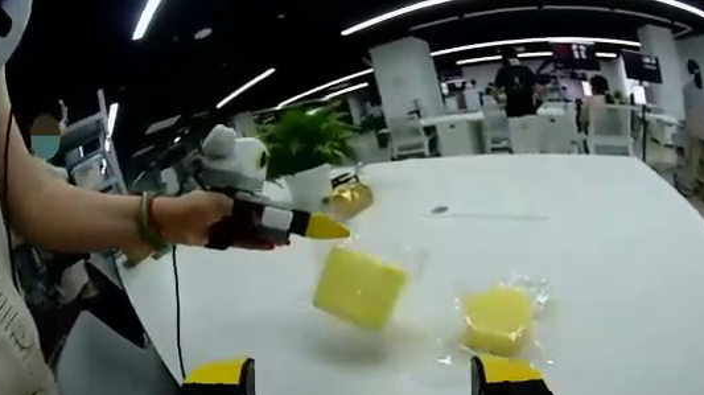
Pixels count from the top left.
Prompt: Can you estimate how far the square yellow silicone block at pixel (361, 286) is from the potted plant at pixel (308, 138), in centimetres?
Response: Estimated: 62.9 centimeters.

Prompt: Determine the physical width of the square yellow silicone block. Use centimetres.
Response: I'd estimate 9.2 centimeters.

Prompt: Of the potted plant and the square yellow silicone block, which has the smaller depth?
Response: The square yellow silicone block is closer to the camera.

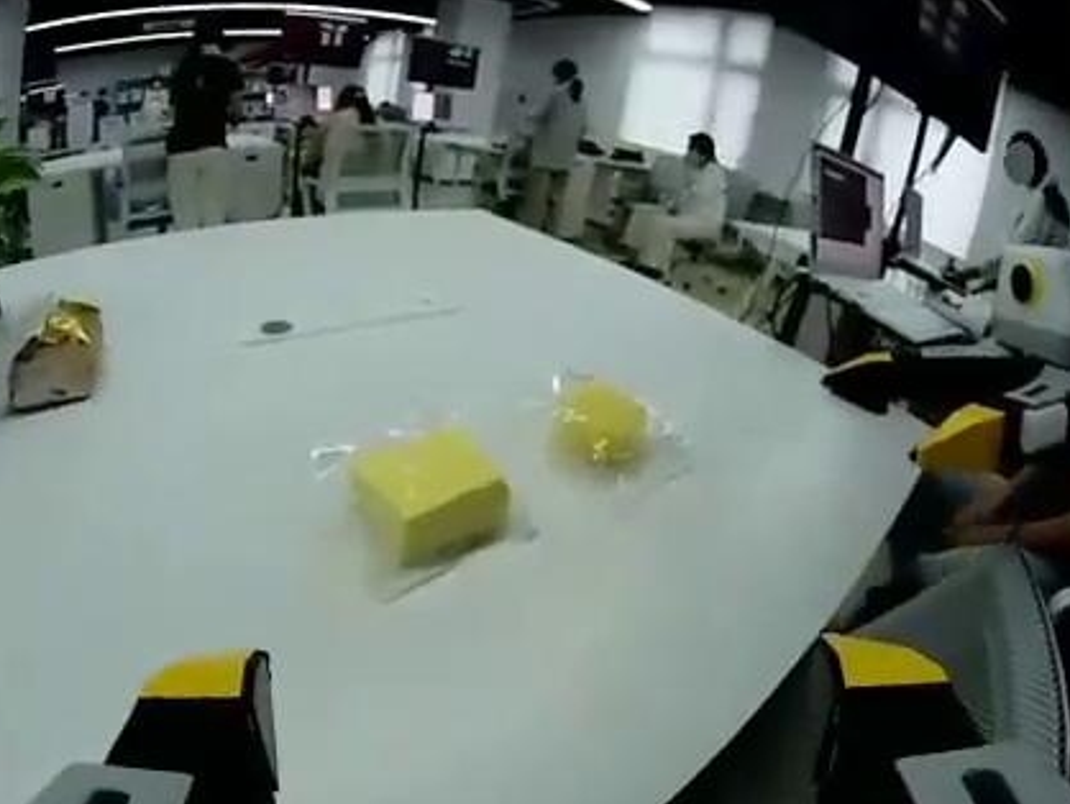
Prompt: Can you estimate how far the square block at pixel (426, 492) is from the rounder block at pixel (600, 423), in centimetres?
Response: Estimated: 17.4 centimeters.

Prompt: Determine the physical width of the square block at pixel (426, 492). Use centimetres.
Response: I'd estimate 10.3 centimeters.

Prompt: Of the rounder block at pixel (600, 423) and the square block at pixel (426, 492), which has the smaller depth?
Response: The square block is closer to the camera.

